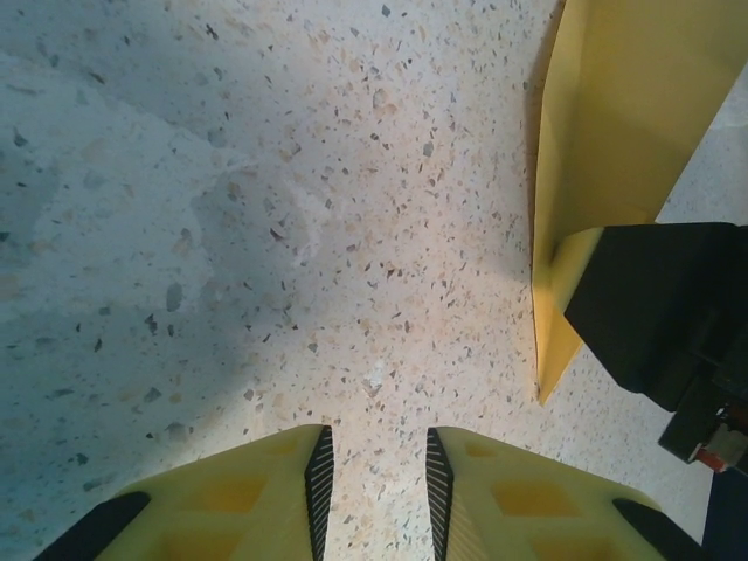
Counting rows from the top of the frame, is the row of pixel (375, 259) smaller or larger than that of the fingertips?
smaller

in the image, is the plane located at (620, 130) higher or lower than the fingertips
higher

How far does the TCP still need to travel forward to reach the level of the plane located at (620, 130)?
12.8 centimetres

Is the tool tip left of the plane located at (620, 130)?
yes

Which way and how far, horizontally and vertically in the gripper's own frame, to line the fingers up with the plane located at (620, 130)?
right: 9.8 centimetres, up: 4.3 centimetres

